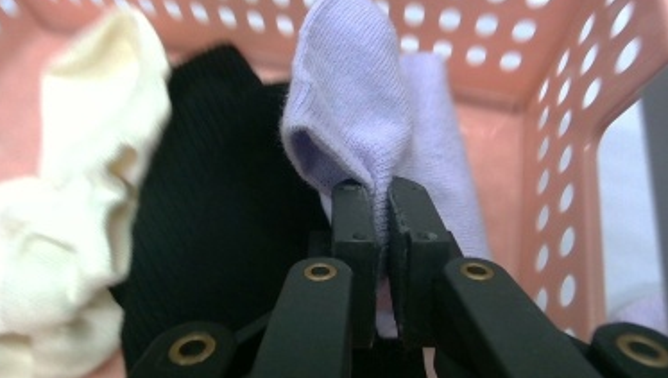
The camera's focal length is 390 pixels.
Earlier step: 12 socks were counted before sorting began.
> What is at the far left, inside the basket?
A cream sock
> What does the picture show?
A black gripper holds a lilac sock over a pink basket with cream and black fabric items inside.
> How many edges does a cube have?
Twelve edges
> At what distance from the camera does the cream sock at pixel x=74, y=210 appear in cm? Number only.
12.2
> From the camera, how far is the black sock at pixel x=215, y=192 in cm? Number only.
12.7
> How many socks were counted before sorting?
12 socks were counted before sorting began.
